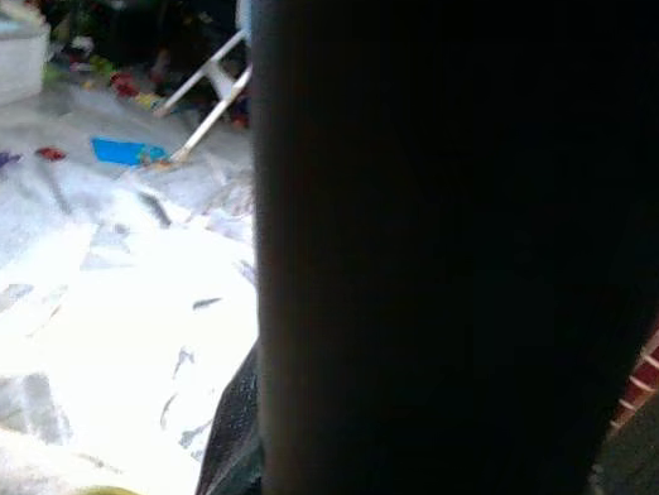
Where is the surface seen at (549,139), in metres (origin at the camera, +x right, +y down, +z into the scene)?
(0.023, -0.011, 0.055)

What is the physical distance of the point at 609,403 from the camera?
0.07 meters

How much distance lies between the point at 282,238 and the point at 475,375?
0.03 metres

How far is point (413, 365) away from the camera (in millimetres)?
63

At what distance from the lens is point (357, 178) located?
0.189 feet

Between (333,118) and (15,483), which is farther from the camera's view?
(15,483)

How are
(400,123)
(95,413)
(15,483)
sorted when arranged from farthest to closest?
(95,413) > (15,483) > (400,123)

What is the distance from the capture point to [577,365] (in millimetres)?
62

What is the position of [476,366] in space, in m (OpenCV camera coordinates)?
(0.018, 0.014, 0.062)

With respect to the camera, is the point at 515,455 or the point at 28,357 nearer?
the point at 515,455

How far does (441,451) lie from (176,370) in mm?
1160

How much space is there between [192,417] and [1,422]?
1.126 feet

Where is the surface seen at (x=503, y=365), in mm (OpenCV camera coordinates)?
(21, 14, 61)

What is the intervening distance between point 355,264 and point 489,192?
0.055ft

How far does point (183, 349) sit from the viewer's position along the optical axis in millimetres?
1207

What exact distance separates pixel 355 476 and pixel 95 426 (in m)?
1.03

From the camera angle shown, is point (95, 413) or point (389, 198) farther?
point (95, 413)

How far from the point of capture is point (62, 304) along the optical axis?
3.843ft

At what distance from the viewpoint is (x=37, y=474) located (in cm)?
83.5

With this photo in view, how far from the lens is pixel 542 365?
0.201ft

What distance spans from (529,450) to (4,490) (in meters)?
0.98

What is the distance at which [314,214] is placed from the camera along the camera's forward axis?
60 mm

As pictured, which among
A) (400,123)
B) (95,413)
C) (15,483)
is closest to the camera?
(400,123)
